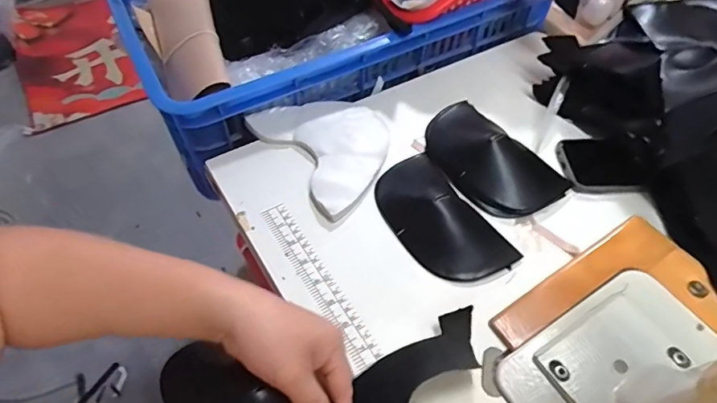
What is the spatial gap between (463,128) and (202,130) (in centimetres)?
29.5

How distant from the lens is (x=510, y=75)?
0.622 meters

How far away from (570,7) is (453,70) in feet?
0.512

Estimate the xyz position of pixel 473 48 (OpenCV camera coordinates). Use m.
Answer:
(0.167, -0.223, 0.692)

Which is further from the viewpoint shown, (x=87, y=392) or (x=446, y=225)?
(x=87, y=392)

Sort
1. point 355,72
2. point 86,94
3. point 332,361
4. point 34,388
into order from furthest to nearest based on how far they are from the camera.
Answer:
1. point 86,94
2. point 34,388
3. point 355,72
4. point 332,361

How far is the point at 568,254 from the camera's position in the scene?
0.463 metres

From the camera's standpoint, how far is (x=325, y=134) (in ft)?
1.816

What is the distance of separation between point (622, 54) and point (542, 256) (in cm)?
25.6

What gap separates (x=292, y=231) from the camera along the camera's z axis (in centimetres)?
48.3

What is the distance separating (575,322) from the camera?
0.409 meters

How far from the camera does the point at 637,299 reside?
1.370 ft

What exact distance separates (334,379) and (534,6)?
602 mm

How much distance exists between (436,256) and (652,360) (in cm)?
19.4

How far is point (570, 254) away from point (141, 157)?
1.610m

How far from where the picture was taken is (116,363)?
109.2 cm

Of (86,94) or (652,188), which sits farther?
(86,94)

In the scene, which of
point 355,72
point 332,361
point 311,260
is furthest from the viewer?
point 355,72

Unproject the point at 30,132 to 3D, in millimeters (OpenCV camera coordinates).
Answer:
(-1025, -215, 1486)

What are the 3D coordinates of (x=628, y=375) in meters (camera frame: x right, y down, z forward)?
(0.215, 0.138, 0.378)

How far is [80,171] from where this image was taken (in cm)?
163.5

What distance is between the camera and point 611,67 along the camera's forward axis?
1.726 ft

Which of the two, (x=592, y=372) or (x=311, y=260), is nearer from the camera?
(x=592, y=372)
